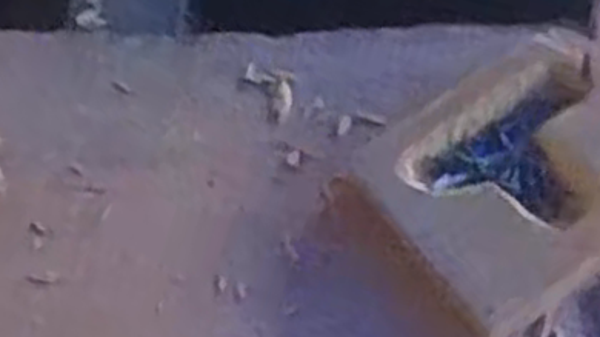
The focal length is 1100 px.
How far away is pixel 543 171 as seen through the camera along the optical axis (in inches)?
19.20

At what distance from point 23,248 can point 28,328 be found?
3.8 cm

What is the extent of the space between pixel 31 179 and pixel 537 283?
234mm

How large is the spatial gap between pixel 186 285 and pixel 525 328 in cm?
14.9

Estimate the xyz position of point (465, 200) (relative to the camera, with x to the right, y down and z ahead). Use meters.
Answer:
(0.073, 0.014, 0.484)

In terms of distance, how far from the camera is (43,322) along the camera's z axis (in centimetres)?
48.7

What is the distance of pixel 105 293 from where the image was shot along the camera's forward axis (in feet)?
1.61

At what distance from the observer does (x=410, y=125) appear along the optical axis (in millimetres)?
509

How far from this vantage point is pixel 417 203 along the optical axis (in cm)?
48.7

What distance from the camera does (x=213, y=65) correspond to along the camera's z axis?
0.55 m

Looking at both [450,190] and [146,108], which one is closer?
[450,190]

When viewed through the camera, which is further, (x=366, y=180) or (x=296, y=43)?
(x=296, y=43)

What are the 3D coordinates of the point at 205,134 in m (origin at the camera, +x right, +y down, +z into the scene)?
(-0.044, -0.016, 0.527)

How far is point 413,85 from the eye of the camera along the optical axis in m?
0.53

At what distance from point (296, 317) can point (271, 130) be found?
0.10 metres

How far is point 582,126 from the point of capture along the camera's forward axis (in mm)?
492

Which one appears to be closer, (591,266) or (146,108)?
(591,266)

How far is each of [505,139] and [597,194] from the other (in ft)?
0.16

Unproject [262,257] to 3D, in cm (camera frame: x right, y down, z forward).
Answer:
(-1.7, 4.0, 49.4)

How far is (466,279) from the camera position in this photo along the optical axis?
0.47 meters
